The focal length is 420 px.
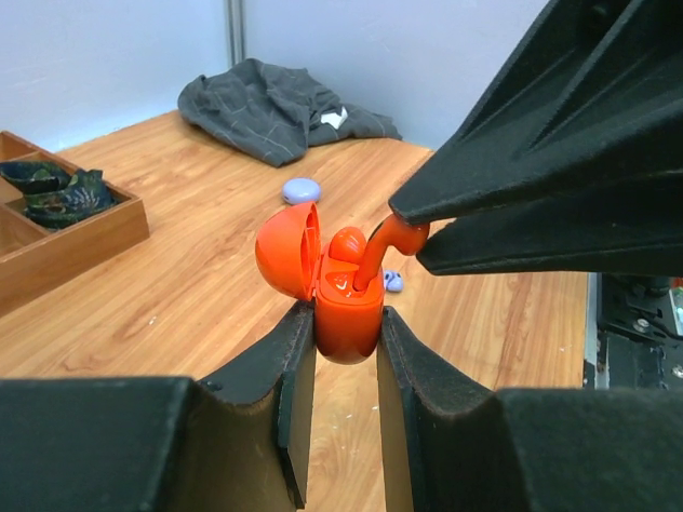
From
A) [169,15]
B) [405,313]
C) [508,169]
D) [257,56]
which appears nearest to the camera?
[508,169]

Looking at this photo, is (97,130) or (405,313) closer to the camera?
(405,313)

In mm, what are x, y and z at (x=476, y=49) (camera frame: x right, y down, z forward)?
(223, -343, 692)

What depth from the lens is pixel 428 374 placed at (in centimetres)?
8.4

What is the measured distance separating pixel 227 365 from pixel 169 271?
364 mm

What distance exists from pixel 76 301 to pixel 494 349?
37.8cm

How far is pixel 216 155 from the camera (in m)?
0.64

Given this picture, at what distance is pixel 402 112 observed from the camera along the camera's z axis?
2.646 feet

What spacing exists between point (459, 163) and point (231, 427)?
3.60 inches

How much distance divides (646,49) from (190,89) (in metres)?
0.72

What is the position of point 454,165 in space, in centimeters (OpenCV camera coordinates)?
(3.1, -2.4, 11.4)

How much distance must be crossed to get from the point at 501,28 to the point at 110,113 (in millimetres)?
642

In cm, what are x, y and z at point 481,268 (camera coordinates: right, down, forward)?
(4.0, 0.4, 11.9)

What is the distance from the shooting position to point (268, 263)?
0.386 feet

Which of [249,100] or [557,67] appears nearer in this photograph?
[557,67]

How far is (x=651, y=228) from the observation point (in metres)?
0.10

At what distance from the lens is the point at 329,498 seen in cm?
26.5

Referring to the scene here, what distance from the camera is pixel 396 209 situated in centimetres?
11.9

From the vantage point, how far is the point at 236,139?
0.64m

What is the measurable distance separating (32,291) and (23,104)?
342 millimetres

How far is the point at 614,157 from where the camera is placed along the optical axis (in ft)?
0.28

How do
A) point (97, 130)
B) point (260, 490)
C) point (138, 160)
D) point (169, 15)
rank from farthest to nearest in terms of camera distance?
1. point (169, 15)
2. point (97, 130)
3. point (138, 160)
4. point (260, 490)
